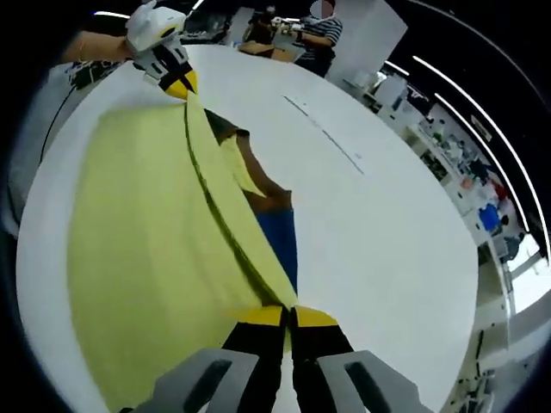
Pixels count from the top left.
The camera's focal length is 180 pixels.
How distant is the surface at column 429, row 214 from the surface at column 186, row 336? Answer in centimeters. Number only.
43.9
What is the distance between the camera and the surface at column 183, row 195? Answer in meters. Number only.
0.132
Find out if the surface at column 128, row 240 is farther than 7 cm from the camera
Yes.
